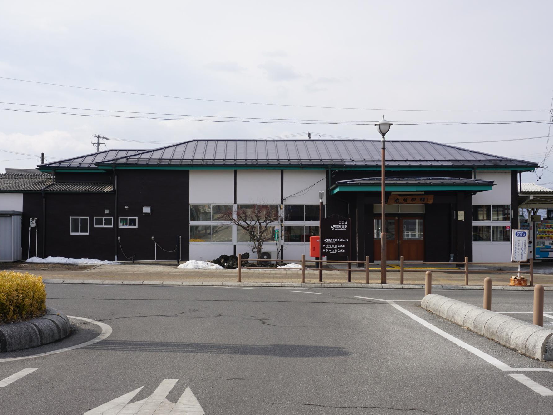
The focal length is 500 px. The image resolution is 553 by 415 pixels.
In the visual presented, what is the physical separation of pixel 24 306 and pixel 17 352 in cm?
87

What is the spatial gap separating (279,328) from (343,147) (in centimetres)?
2152

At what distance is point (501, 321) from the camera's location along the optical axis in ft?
28.6

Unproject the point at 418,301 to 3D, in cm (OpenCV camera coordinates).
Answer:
(391, 257, 1372)

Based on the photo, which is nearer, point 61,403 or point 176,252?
point 61,403

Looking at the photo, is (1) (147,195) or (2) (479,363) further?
(1) (147,195)

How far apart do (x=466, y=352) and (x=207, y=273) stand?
14422mm

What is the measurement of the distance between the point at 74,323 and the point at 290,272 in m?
12.6

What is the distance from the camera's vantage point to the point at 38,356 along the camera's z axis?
721 centimetres

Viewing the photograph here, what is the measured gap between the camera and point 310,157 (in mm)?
27398

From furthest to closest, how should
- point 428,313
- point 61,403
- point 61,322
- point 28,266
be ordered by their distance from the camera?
point 28,266, point 428,313, point 61,322, point 61,403

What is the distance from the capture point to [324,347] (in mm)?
8048

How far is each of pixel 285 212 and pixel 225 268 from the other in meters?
4.77

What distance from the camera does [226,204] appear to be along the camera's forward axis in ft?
85.7

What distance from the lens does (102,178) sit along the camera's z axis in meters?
27.9

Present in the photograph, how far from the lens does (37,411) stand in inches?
196

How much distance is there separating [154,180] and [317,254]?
1020cm

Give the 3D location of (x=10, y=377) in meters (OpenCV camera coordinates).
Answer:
(-3.31, 2.11, 6.14)

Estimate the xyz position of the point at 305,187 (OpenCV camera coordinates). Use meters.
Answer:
(1.50, -1.07, 26.24)

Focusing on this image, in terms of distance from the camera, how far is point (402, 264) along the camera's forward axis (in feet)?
56.9

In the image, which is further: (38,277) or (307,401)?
(38,277)

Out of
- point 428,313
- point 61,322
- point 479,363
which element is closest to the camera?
point 479,363

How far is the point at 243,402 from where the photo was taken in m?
5.32
